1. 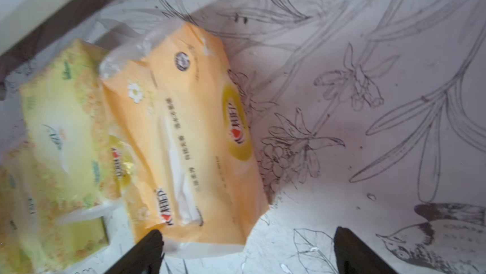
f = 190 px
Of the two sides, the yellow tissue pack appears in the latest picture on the left.
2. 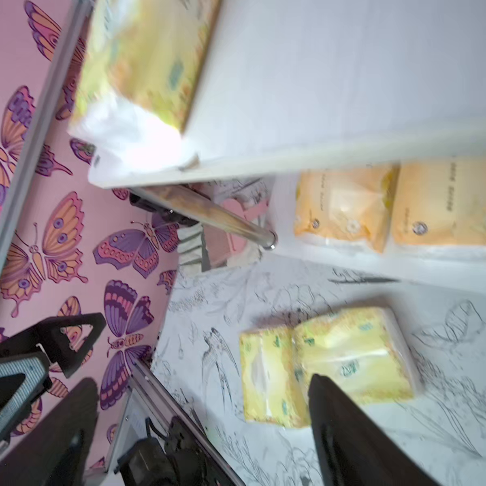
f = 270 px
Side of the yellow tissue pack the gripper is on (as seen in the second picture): left
